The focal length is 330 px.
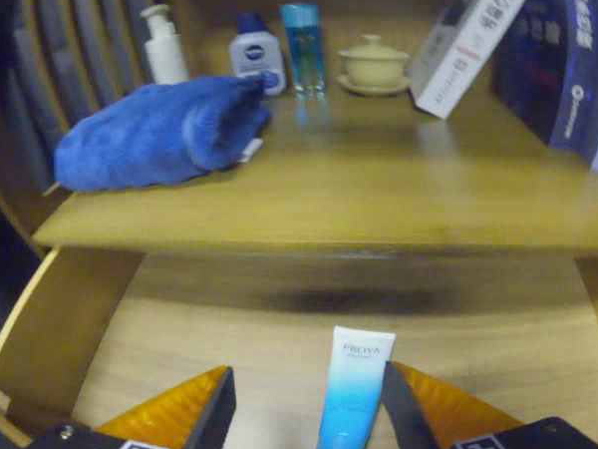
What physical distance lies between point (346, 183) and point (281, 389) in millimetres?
183

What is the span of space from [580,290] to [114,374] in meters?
0.486

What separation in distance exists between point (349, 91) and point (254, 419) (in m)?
0.417

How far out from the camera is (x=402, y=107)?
329 millimetres

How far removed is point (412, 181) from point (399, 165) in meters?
0.024

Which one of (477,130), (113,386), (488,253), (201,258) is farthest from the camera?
(201,258)

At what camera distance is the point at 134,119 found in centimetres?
21.5

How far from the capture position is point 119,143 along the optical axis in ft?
0.680

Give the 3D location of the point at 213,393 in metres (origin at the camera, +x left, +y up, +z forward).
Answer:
(0.034, -0.075, 0.109)

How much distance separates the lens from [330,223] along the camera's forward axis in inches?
7.27

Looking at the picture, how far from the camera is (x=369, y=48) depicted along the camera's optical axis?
1.036 feet

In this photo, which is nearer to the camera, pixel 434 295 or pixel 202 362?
pixel 202 362

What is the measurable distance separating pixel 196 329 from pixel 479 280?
27.3 centimetres

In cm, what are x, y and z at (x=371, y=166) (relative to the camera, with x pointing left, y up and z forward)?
(-5.2, 4.9, 23.0)

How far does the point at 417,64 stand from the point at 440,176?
249 millimetres

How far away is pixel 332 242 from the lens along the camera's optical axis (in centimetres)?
17.2

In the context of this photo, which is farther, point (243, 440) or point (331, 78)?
point (331, 78)

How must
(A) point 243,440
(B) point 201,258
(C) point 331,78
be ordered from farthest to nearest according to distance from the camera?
(C) point 331,78 > (B) point 201,258 > (A) point 243,440

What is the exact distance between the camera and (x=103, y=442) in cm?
5.8

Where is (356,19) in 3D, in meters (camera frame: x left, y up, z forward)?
(-0.073, 0.319, 0.351)

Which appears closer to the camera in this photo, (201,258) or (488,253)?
(488,253)

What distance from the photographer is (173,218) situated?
20.5 centimetres

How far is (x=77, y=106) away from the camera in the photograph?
248 millimetres
